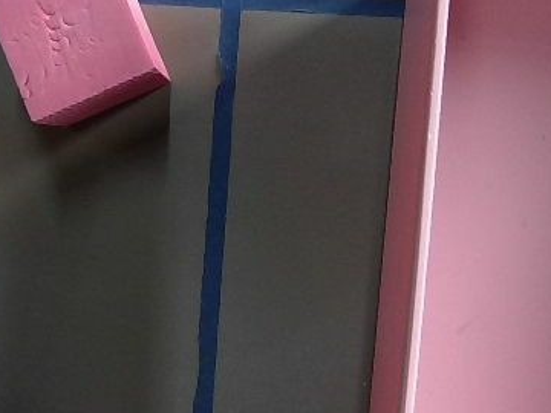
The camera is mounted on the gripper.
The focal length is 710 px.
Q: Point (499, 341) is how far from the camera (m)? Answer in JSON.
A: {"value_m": 0.371}
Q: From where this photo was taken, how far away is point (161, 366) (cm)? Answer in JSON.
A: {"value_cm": 36.9}
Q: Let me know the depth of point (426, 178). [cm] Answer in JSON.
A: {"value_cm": 26.3}
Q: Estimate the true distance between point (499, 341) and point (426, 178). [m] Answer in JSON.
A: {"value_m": 0.144}
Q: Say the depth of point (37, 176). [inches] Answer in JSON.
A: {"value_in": 14.1}
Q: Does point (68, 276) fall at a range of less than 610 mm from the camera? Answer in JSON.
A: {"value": true}
